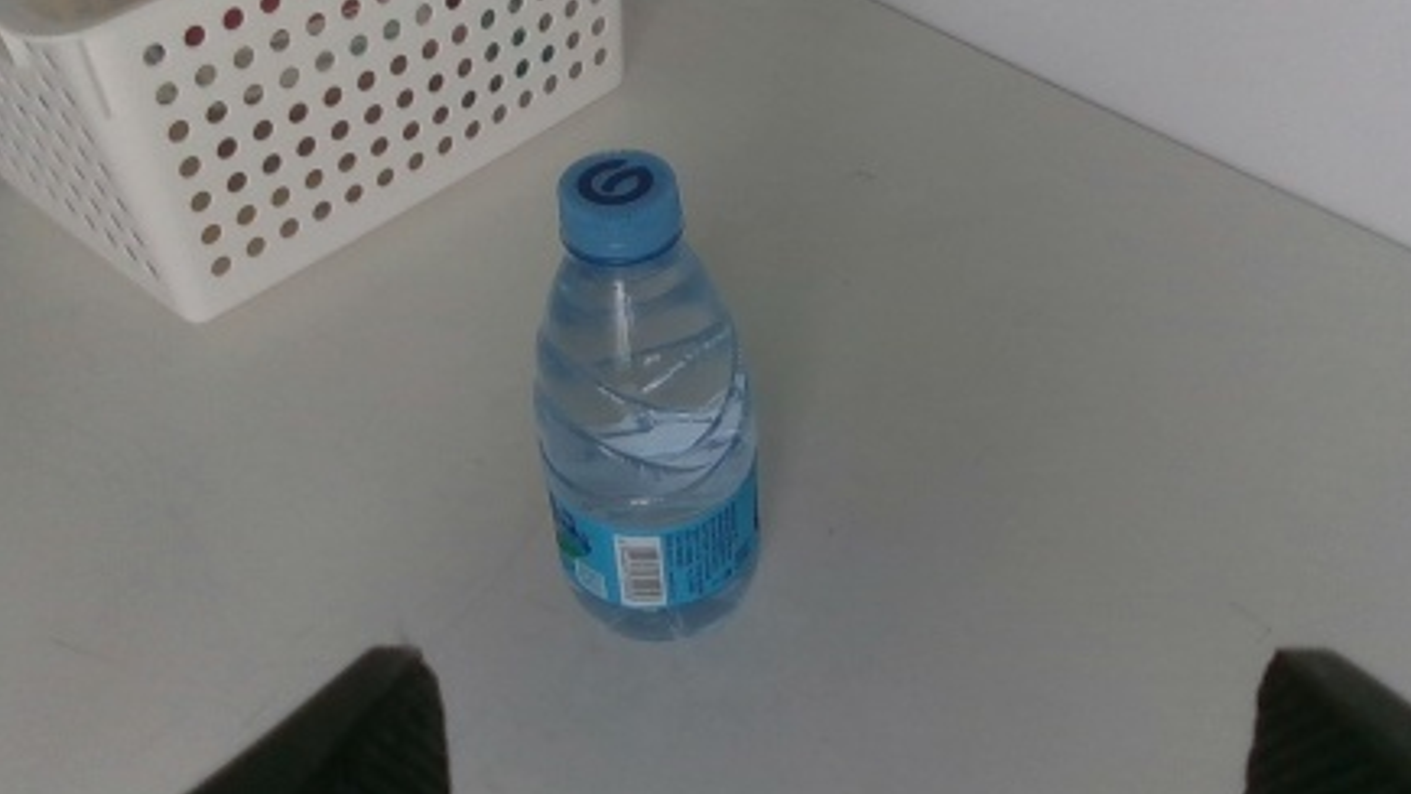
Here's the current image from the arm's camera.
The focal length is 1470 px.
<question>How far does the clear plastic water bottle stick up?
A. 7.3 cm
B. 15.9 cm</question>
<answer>B</answer>
